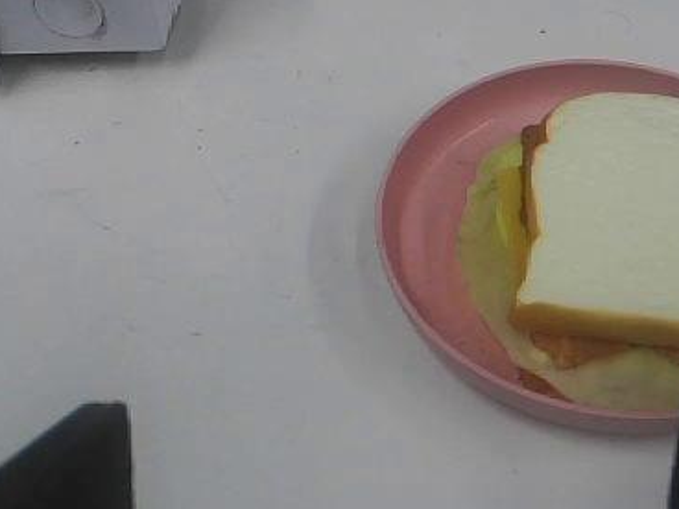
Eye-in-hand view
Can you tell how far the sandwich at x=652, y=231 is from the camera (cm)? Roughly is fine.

37 centimetres

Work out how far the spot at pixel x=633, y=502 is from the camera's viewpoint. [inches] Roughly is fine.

14 inches

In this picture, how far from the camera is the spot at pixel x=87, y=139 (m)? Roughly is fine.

0.50 metres

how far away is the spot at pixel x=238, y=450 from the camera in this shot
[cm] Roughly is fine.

38 centimetres

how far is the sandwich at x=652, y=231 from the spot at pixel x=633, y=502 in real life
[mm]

109 millimetres

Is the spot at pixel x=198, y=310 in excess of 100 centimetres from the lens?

no

